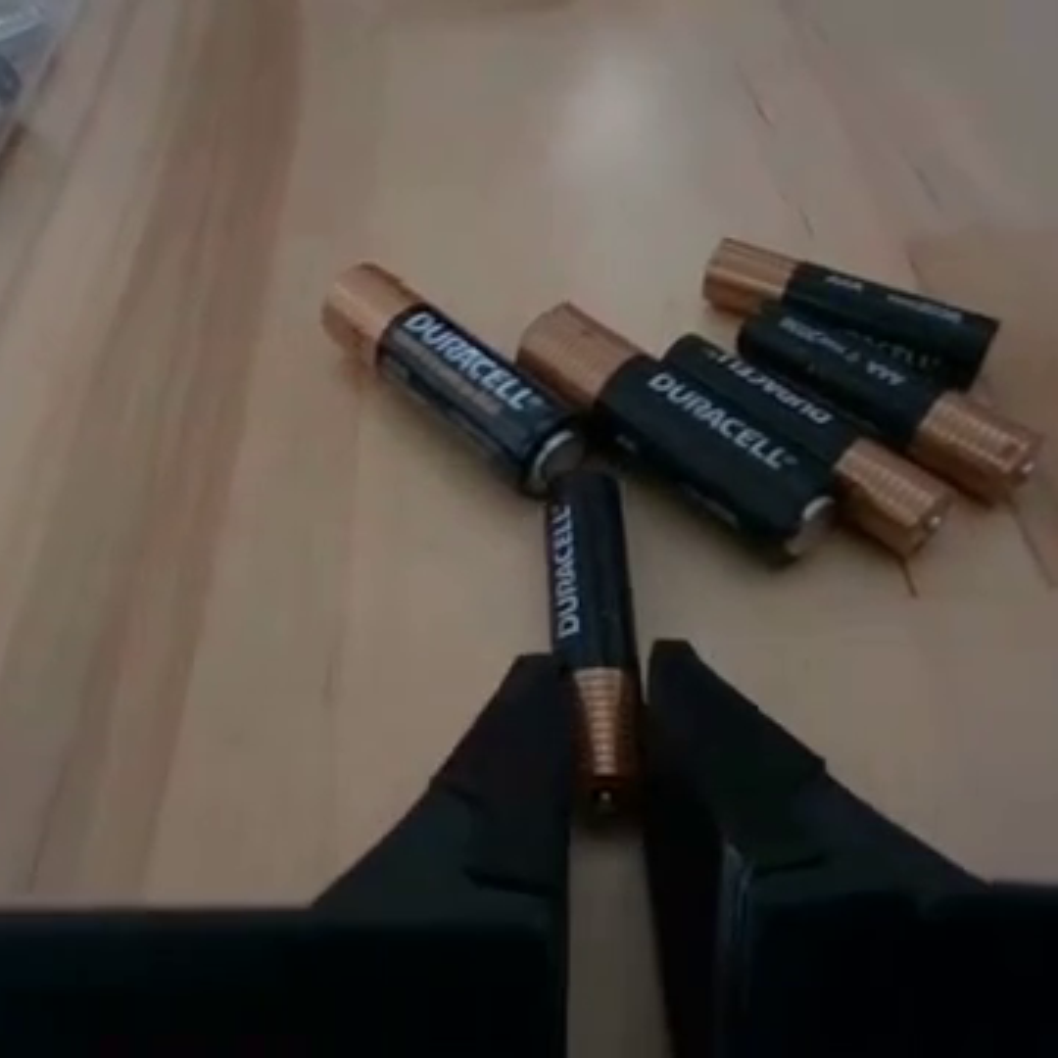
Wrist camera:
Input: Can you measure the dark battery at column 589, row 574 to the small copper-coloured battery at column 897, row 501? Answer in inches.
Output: around 1.4 inches
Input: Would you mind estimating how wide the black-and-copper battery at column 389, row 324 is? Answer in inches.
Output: around 0.4 inches
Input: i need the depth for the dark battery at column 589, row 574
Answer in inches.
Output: around 4.2 inches
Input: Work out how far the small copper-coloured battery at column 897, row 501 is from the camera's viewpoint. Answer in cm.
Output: around 10.8 centimetres
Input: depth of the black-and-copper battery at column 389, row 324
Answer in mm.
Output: around 128 millimetres
